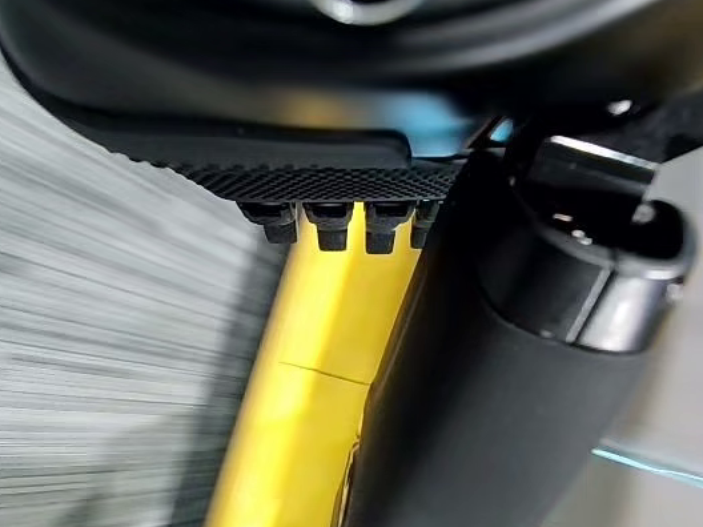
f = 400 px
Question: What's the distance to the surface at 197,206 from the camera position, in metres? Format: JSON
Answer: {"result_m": 0.698}

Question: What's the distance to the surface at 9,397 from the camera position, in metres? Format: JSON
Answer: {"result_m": 0.532}

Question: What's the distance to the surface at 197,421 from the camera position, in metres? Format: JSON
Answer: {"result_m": 0.747}

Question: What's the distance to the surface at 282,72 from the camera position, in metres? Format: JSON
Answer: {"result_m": 0.051}

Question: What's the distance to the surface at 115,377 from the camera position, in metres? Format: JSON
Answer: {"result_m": 0.627}

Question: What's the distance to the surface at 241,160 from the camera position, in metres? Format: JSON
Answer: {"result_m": 0.070}

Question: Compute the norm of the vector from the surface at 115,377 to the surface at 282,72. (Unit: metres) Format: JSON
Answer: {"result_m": 0.707}

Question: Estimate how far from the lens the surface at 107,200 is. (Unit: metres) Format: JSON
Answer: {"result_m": 0.594}

